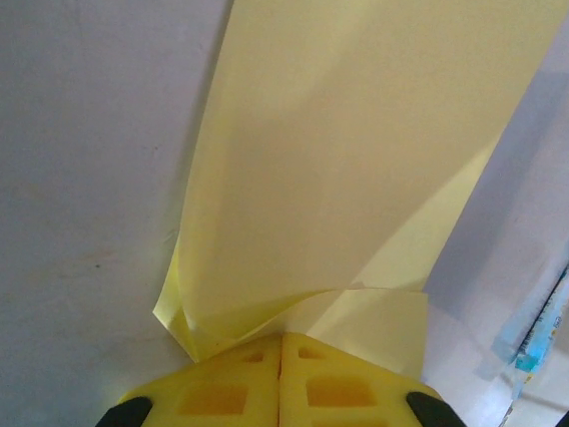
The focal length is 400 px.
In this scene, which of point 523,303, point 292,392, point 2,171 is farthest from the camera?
point 523,303

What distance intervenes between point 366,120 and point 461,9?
0.117ft

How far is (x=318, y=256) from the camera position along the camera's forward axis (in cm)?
8.7

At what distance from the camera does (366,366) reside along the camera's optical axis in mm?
73

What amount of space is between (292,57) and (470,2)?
55mm

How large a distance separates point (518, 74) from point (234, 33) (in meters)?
0.104

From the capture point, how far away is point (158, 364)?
7.0 cm

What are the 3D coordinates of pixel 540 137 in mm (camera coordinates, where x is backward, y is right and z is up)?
(-168, 108, 32)

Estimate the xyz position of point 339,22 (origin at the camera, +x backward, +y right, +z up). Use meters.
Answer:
(-0.064, 0.009, 0.031)

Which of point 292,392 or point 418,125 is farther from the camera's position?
point 418,125

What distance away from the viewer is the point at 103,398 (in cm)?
6.5

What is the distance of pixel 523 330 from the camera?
356 mm

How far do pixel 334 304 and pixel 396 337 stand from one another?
0.153 feet

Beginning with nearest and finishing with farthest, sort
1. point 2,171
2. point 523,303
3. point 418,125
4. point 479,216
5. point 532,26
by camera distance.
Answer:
point 2,171
point 418,125
point 532,26
point 479,216
point 523,303

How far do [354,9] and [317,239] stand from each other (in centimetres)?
4.4

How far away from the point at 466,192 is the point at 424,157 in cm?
3.7

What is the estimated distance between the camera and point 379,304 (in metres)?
0.118

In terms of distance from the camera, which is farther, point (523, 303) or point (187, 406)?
point (523, 303)

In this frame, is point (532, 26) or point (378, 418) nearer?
point (378, 418)

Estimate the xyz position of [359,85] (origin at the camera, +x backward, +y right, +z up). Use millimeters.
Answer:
(-74, 14, 24)

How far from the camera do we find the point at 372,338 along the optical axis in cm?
12.2

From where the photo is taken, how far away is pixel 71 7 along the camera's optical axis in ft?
0.133

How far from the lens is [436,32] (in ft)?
0.275
